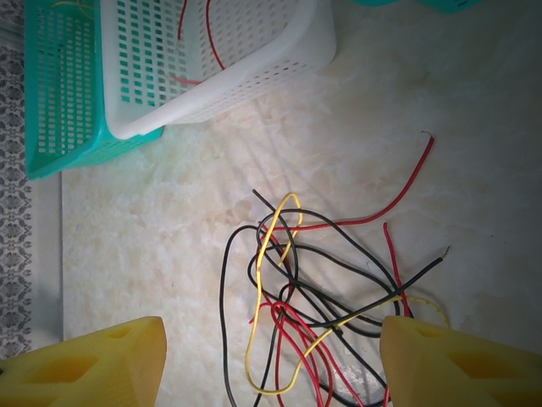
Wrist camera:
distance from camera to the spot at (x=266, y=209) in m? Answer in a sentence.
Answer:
The camera sees the spot at (x=266, y=209) at a depth of 0.349 m.
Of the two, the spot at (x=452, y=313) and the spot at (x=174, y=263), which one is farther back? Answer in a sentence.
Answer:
Comparing the spot at (x=452, y=313) with the spot at (x=174, y=263), the object at greater depth is the spot at (x=174, y=263).
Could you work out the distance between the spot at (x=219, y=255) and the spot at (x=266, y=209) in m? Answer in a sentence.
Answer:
The distance of the spot at (x=219, y=255) from the spot at (x=266, y=209) is about 0.090 m.
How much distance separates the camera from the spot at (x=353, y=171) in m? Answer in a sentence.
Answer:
Looking through the camera, the spot at (x=353, y=171) is about 0.290 m away.
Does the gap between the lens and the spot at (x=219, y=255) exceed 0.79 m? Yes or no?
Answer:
No
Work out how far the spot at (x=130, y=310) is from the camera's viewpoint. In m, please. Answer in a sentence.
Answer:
In camera coordinates, the spot at (x=130, y=310) has a depth of 0.513 m.
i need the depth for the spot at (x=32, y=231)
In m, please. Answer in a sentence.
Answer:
The picture puts the spot at (x=32, y=231) at a depth of 0.715 m.
